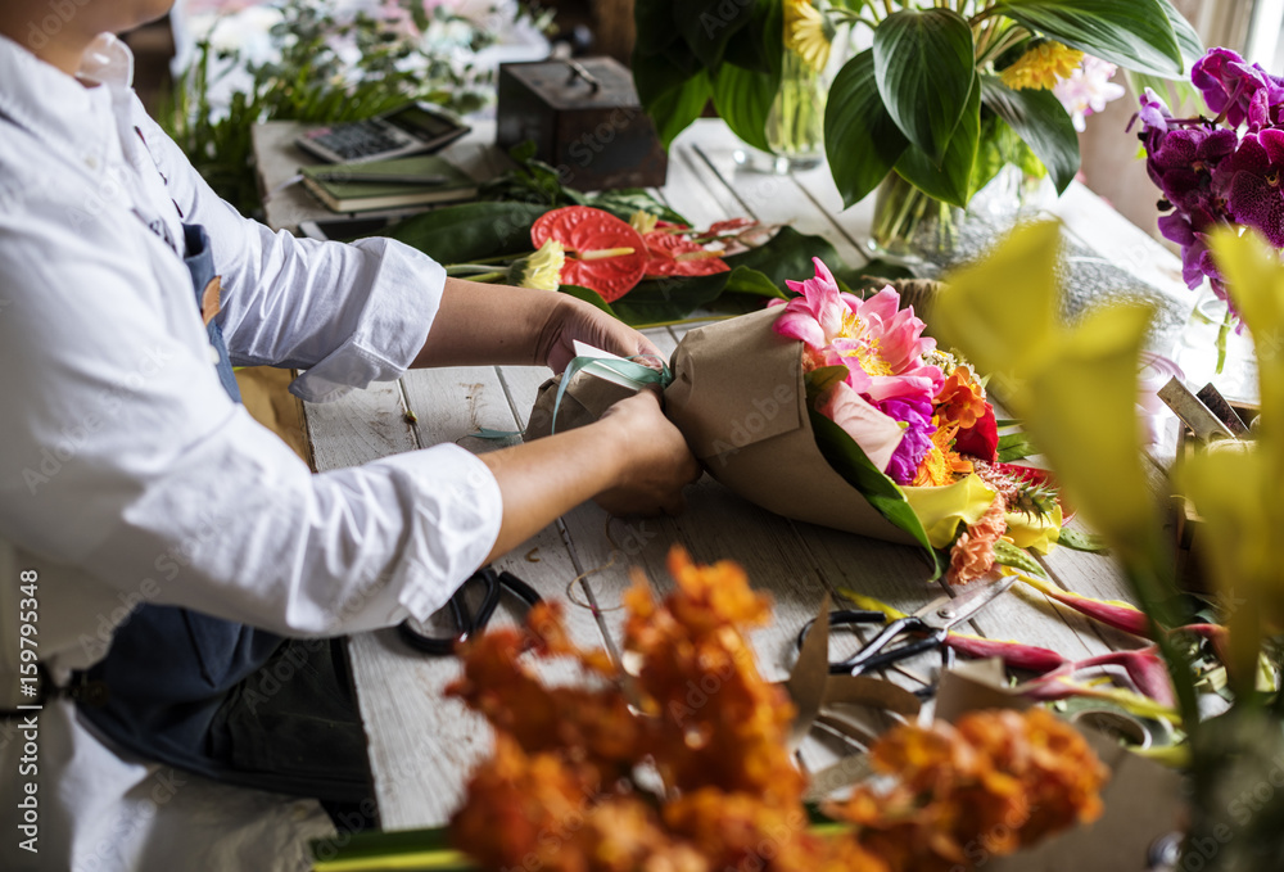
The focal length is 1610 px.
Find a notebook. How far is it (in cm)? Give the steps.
Position in the image: (388, 184)
Edge pixels: (303, 185), (475, 183)
Size in pixels = sqrt((475 - 303)^2 + (185 - 183)^2) = 172 px
Real size ≈ 17.8 cm
Distance = focal length * real size / size in pixels = 1610 * 17.8 / 172 = 166.6 cm
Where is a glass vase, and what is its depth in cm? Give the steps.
Position in the image: (949, 224)
Edge pixels: (869, 238), (1048, 193)
Size in pixels = sqrt((1048 - 869)^2 + (238 - 193)^2) = 185 px
Real size ≈ 18.6 cm
Distance = focal length * real size / size in pixels = 1610 * 18.6 / 185 = 161.9 cm
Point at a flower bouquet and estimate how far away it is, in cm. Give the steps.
Position in the image: (839, 424)
Edge pixels: (581, 358), (1062, 513)
Size in pixels = sqrt((1062 - 581)^2 + (513 - 358)^2) = 505 px
Real size ≈ 35.6 cm
Distance = focal length * real size / size in pixels = 1610 * 35.6 / 505 = 113.5 cm
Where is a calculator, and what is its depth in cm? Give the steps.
Position in the image: (385, 135)
Edge pixels: (299, 147), (466, 125)
Size in pixels = sqrt((466 - 299)^2 + (147 - 125)^2) = 168 px
Real size ≈ 18.6 cm
Distance = focal length * real size / size in pixels = 1610 * 18.6 / 168 = 178.3 cm
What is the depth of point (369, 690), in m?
1.038
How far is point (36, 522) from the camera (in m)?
0.964
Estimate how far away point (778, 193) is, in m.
1.763
